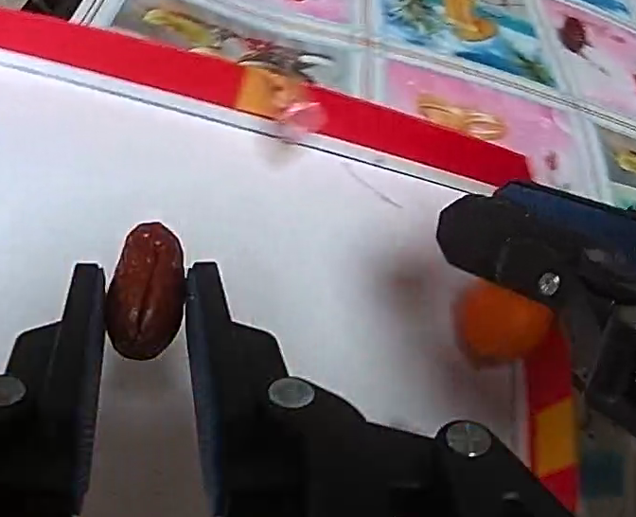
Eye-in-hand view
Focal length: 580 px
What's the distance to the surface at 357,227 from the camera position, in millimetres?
Its depth is about 232 mm.
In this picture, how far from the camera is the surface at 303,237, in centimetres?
Around 22.0 cm.
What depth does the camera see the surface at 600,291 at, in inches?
I'd estimate 4.4 in.
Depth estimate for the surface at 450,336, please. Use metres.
Estimated at 0.220 m.
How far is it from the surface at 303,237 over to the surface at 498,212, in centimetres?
Estimated: 9.2 cm.
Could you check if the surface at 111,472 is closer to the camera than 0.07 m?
no
